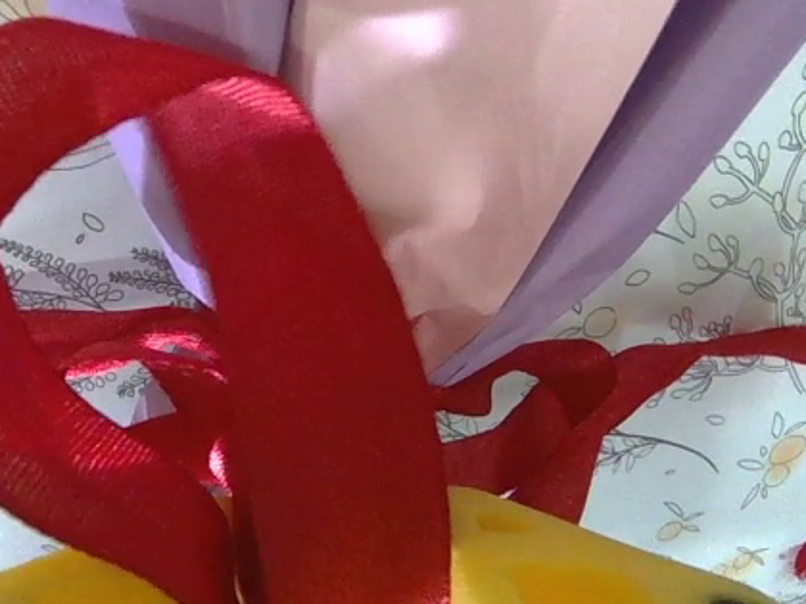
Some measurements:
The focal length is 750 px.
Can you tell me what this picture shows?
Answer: It's a close-up of a looped red satin ribbon in front of pink and purple wrapping, with something yellow along the bottom and a pale surface printed with line-drawn plants behind.
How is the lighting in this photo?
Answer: Bright light falls unevenly on the scene, leaving shiny highlights in some places and shadows in others.
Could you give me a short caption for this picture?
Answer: Red ribbon around pink and purple wrapping
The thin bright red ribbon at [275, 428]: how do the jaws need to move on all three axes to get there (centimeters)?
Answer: You'd move 0.6 cm left, 2.5 cm up and 1.2 cm back.
